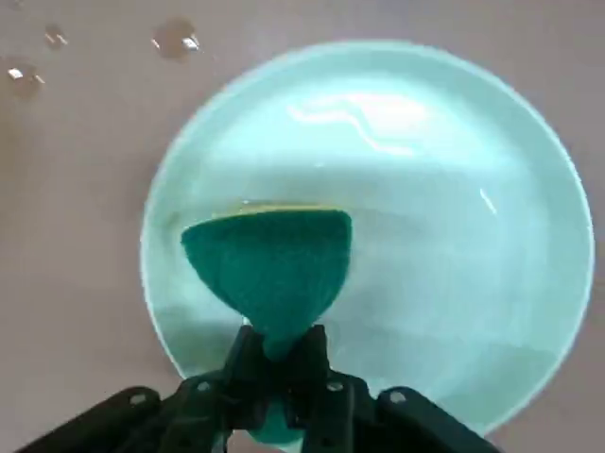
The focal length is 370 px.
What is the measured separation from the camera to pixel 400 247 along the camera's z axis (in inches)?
6.44

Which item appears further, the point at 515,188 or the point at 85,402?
the point at 85,402

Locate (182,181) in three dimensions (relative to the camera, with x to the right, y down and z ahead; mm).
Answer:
(-52, -21, 155)

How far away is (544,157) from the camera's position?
0.138m

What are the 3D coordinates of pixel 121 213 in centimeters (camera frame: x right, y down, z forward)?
(-8.7, -0.8, 17.3)

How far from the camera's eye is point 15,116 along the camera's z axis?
0.545 ft

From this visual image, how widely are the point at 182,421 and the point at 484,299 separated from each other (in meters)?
0.136

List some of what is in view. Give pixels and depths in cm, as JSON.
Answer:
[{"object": "sponge", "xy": [269, 269], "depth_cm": 12.8}, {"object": "mint IKEA plate", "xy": [454, 217], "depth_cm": 15.8}]

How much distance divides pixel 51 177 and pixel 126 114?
0.050 m

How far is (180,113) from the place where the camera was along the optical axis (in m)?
0.160

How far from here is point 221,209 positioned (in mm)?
165

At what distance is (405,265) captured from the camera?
0.165m

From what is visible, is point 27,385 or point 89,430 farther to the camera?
point 27,385

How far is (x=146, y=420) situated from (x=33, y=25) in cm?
16.9

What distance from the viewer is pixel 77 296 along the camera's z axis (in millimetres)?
186

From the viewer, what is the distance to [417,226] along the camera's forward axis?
0.160 meters

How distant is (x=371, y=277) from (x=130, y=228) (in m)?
0.116

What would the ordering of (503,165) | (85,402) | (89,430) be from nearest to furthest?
(89,430) → (503,165) → (85,402)
